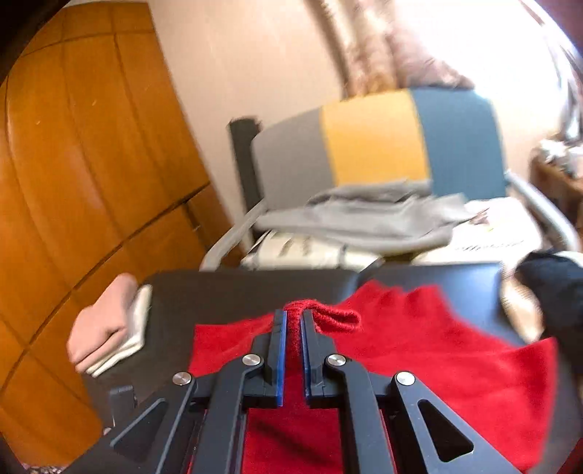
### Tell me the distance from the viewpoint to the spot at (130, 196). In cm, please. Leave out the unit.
94.9

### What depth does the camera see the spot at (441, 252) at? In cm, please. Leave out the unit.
53.0

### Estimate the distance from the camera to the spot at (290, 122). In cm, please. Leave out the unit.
86.8

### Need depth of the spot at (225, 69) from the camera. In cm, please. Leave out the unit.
94.2

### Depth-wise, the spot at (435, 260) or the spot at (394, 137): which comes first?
spot at (435, 260)

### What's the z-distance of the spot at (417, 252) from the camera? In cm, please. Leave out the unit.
58.0

